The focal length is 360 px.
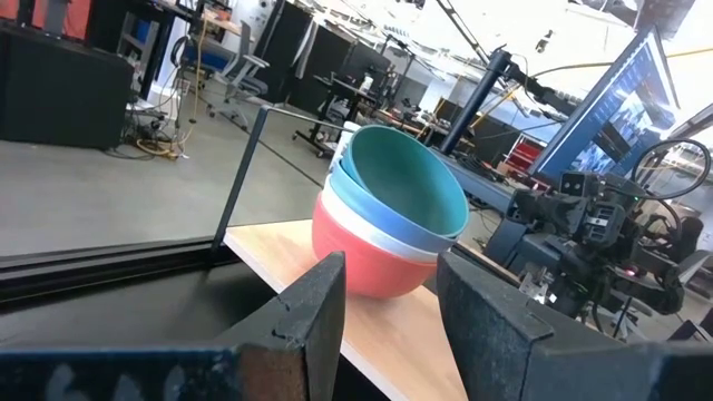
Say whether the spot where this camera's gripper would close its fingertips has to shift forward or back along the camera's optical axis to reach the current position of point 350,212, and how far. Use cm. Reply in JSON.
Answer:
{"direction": "forward", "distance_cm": 21.2}

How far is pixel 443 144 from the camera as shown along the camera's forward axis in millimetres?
1301

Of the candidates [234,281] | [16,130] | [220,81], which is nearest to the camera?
[234,281]

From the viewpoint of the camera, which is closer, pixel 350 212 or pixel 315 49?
pixel 350 212

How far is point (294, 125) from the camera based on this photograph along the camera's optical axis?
6286 millimetres

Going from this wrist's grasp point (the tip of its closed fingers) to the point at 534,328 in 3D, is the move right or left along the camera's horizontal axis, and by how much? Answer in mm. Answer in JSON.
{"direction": "right", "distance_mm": 20}

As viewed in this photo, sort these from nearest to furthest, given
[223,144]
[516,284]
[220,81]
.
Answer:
1. [516,284]
2. [223,144]
3. [220,81]

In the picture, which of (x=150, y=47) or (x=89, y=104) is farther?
(x=150, y=47)

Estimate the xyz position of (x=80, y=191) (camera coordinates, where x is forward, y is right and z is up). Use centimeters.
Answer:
(202.5, -158.3, 7.5)

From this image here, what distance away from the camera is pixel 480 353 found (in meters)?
0.076

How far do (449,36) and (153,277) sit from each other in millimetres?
5709

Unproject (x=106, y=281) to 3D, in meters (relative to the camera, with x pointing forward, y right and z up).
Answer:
(0.310, -0.220, -0.067)

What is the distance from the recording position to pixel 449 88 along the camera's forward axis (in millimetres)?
5235

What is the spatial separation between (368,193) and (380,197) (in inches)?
4.03

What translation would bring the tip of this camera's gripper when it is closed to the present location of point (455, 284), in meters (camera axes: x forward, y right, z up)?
(-0.020, 0.014, -0.001)

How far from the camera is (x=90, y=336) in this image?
256mm

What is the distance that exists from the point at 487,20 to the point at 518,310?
17.370 ft

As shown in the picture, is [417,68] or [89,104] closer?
[89,104]

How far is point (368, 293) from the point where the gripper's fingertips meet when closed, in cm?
25.3

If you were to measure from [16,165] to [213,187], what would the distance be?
1147 mm

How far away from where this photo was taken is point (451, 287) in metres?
0.091

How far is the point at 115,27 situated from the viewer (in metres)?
2.943

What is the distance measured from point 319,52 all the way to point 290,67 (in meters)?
0.510

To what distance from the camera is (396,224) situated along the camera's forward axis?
0.311 metres

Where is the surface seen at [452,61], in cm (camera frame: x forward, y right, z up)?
(526.1, 136.4, 208.5)

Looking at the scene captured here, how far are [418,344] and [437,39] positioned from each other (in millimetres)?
5722

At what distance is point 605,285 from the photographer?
24.09 inches
